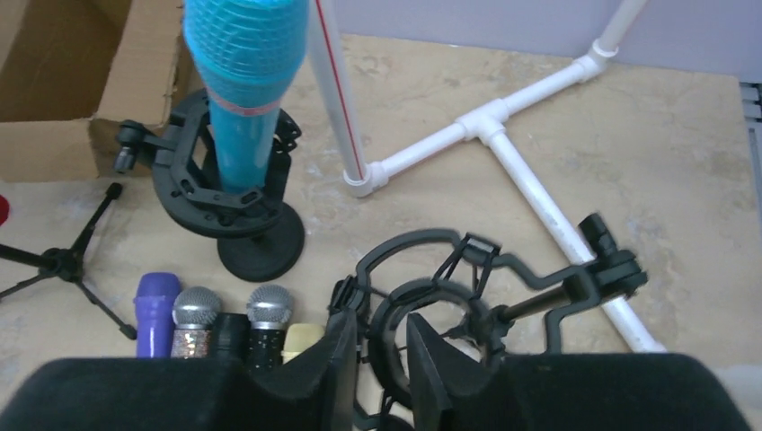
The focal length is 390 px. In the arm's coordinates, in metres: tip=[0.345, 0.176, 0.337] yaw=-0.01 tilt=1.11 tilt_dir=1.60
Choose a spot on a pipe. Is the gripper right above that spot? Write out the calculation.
Pipe: at (625, 321)
Where the gripper would land: (403, 354)
Offset right in the picture ≈ 0.245 m
Offset up in the picture ≈ 0.029 m
Picture right, in the arm's axes = (cos(yaw), sin(yaw)) = (cos(-0.01), sin(-0.01)) = (1.000, -0.010)
Picture up, in the arm's axes = (-sin(yaw), cos(yaw)) = (0.010, 1.000)
Move = offset right · picture right + offset up · picture up = 0.245 · (1.000, -0.010) + 0.029 · (0.010, 1.000) = (0.245, 0.027) m
Goal = tip + move = (0.345, 0.176) + (0.245, 0.027) = (0.590, 0.203) m
Distance to move = √(0.245² + 0.027²) = 0.246 m
Lined up (within 0.02 m)? 0.246 ≥ 0.02, so no
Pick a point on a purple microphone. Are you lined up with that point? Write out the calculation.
Purple microphone: at (160, 283)
Where the gripper would land: (403, 354)
Offset right in the picture ≈ -0.274 m
Offset up in the picture ≈ 0.077 m
Picture right, in the arm's axes = (cos(yaw), sin(yaw)) = (cos(-0.01), sin(-0.01)) = (1.000, -0.010)
Picture up, in the arm's axes = (-sin(yaw), cos(yaw)) = (0.010, 1.000)
Move = offset right · picture right + offset up · picture up = -0.274 · (1.000, -0.010) + 0.077 · (0.010, 1.000) = (-0.273, 0.080) m
Goal = tip + move = (0.345, 0.176) + (-0.273, 0.080) = (0.072, 0.256) m
Distance to move = √((-0.273)² + 0.080²) = 0.284 m
Lined up (within 0.02 m)? 0.284 ≥ 0.02, so no
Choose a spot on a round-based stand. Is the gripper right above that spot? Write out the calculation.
Round-based stand: at (258, 258)
Where the gripper would land: (403, 354)
Offset right in the picture ≈ -0.173 m
Offset up in the picture ≈ 0.112 m
Picture right, in the arm's axes = (cos(yaw), sin(yaw)) = (cos(-0.01), sin(-0.01)) = (1.000, -0.010)
Picture up, in the arm's axes = (-sin(yaw), cos(yaw)) = (0.010, 1.000)
Move = offset right · picture right + offset up · picture up = -0.173 · (1.000, -0.010) + 0.112 · (0.010, 1.000) = (-0.172, 0.114) m
Goal = tip + move = (0.345, 0.176) + (-0.172, 0.114) = (0.173, 0.290) m
Distance to move = √((-0.172)² + 0.114²) = 0.206 m
Lined up (within 0.02 m)? 0.206 ≥ 0.02, so no
